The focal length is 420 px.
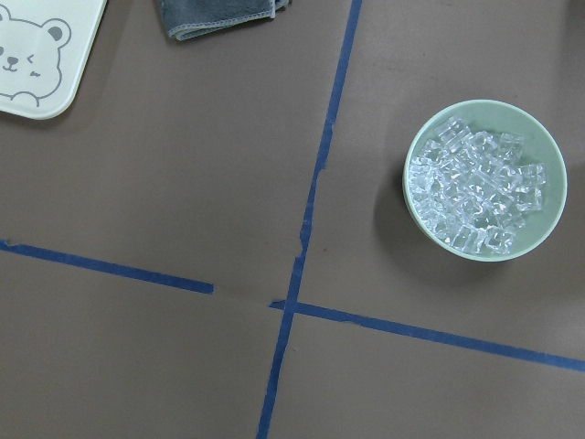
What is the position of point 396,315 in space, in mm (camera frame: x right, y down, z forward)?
(95, 90, 391)

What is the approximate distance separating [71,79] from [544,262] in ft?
1.585

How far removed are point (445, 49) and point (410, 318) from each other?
0.265 m

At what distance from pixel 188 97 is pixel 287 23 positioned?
0.122m

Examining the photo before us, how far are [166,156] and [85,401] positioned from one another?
9.17 inches

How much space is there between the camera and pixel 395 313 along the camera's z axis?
0.391 meters

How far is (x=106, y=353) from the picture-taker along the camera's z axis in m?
0.381

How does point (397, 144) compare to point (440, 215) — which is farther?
point (397, 144)

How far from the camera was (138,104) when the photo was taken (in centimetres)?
40.6

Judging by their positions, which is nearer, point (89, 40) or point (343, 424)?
point (343, 424)

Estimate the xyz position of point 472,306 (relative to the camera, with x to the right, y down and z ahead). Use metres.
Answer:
(0.166, 0.083, 0.393)

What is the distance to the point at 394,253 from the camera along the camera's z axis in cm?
39.7

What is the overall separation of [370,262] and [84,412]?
29.0 centimetres

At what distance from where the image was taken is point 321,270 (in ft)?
1.291

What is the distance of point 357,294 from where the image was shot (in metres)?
0.392

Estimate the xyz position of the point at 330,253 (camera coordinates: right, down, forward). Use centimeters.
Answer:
(3.4, 3.3, 39.5)

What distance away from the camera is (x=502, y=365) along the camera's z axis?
38.8 centimetres

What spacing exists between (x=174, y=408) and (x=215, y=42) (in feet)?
1.133

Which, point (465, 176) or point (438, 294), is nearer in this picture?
point (465, 176)

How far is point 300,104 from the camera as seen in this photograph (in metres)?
0.410

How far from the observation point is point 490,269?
1.305 feet
